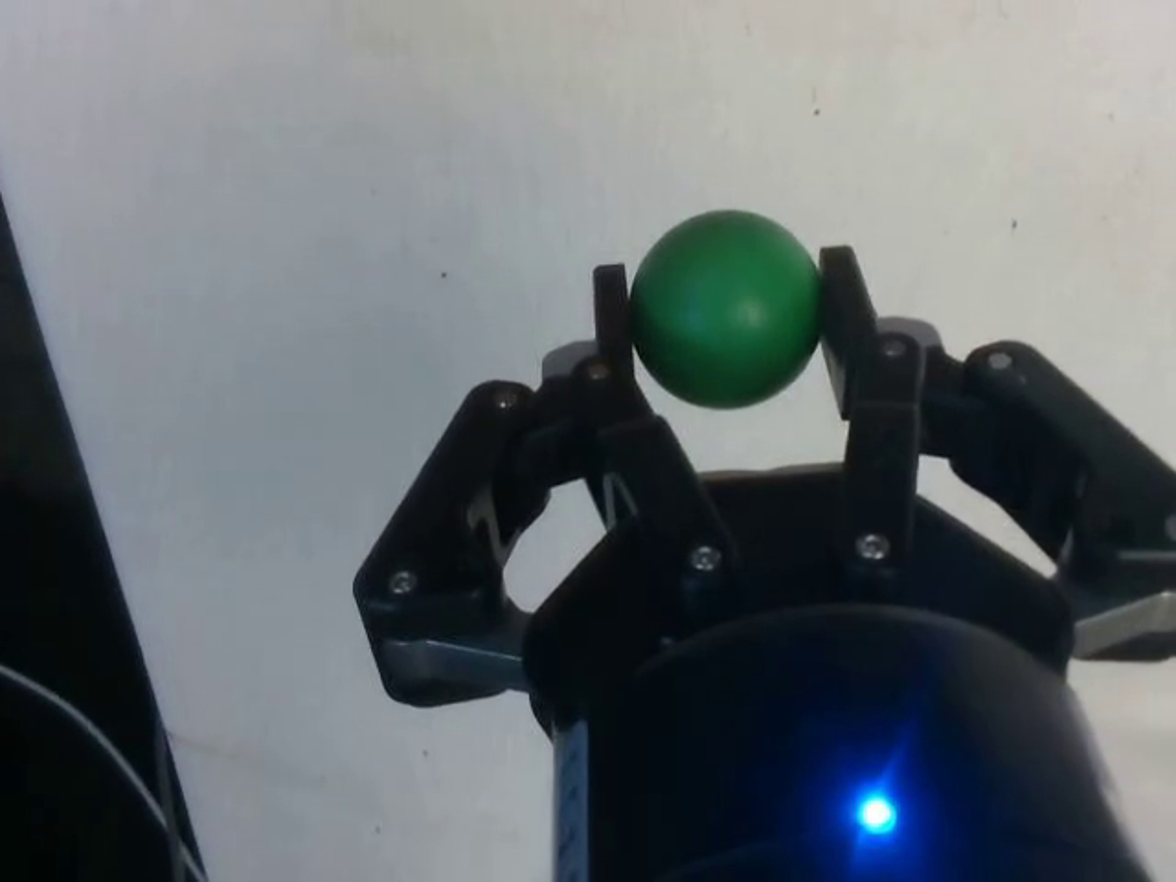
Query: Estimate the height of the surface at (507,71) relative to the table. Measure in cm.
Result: 0.0 centimeters
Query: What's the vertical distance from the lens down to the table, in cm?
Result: 43.7 centimeters
